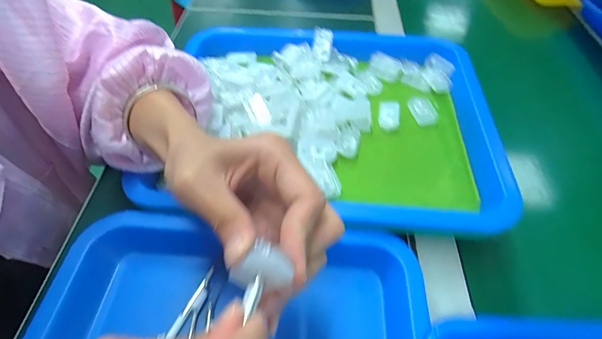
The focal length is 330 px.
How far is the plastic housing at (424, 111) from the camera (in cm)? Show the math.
Edges: (414, 96), (431, 125)
Physical size ≈ 3.6 cm
Size in the image = √((431 - 414)² + (125 - 96)²) = 34 px
Distance = focal length · physical size / size in the image = 330 · 3.6 / 34 = 34.9 cm
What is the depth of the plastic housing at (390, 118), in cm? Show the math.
Edges: (388, 101), (389, 131)
Physical size ≈ 3.3 cm
Size in the image = √((389 - 388)² + (131 - 101)²) = 30 px
Distance = focal length · physical size / size in the image = 330 · 3.3 / 30 = 36.3 cm
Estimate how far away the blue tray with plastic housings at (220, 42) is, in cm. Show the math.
Edges: (121, 175), (523, 206)
Physical size ≈ 44.1 cm
Size in the image = √((523 - 121)² + (206 - 175)²) = 403 px
Distance = focal length · physical size / size in the image = 330 · 44.1 / 403 = 36.1 cm
